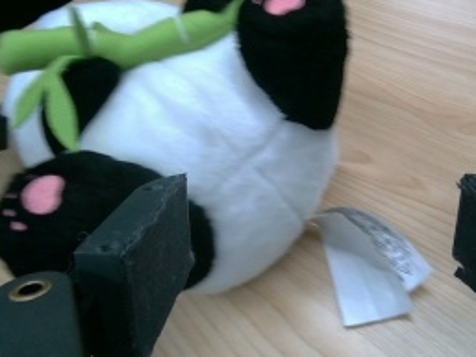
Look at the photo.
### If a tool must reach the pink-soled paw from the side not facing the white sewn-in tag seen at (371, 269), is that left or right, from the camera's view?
left

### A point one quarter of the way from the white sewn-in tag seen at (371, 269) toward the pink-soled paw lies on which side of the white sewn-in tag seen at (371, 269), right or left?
left

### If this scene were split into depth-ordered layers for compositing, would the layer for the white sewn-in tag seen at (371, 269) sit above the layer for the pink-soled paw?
no

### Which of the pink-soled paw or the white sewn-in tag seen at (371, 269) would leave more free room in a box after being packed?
the pink-soled paw

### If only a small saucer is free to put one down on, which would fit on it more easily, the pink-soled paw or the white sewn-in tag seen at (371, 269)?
the pink-soled paw

